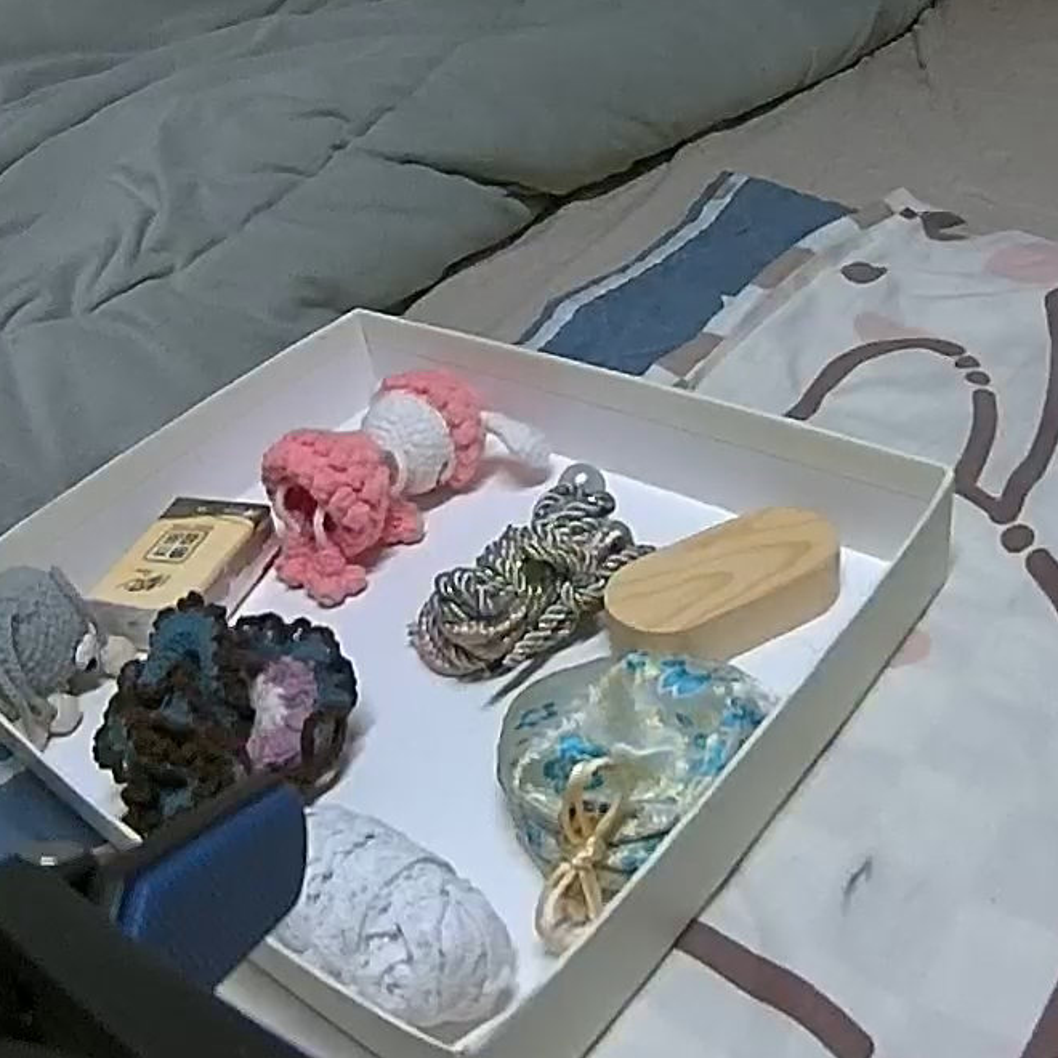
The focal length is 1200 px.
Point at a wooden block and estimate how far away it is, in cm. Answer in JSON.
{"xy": [739, 582], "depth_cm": 41.4}
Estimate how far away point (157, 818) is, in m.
0.332
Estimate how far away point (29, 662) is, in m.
0.392
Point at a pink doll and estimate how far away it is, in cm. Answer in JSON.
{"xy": [339, 496], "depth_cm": 43.9}
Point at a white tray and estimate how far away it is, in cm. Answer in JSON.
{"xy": [686, 459], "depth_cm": 48.3}
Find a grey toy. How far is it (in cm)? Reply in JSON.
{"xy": [28, 625], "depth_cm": 39.5}
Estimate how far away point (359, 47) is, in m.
0.672
